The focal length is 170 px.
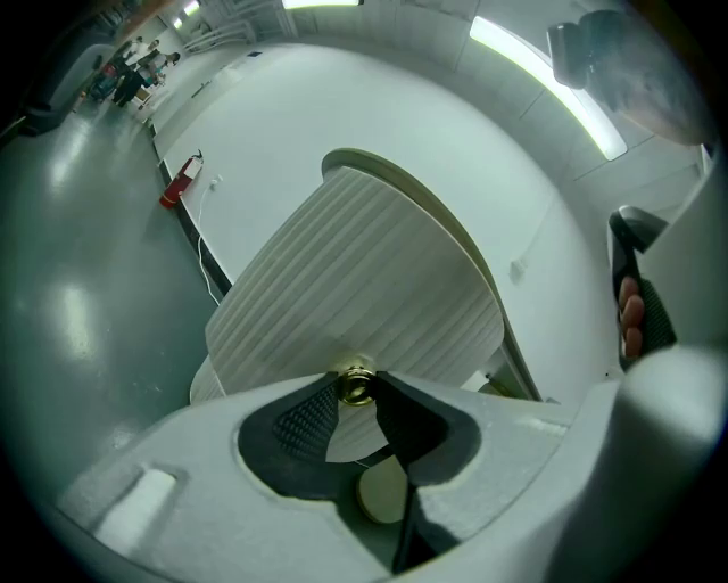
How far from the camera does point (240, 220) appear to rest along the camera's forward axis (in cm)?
90.9

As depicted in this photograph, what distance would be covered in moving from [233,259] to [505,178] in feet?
5.947

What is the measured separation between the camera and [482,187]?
2.690 feet

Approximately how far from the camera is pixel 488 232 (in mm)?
825

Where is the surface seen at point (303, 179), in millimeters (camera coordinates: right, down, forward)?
(-363, -665, 899)

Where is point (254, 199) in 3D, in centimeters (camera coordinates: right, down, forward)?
(-69.0, -56.9, 90.6)

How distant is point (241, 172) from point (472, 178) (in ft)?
4.982

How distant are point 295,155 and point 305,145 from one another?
0.326ft

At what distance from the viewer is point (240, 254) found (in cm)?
91.1

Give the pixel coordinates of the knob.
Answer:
[356,385]

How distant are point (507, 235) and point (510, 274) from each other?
23.9 cm

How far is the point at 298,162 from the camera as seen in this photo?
0.899 metres

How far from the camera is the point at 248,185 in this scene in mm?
907

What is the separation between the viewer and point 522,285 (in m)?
0.820

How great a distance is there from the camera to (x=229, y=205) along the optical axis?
912mm
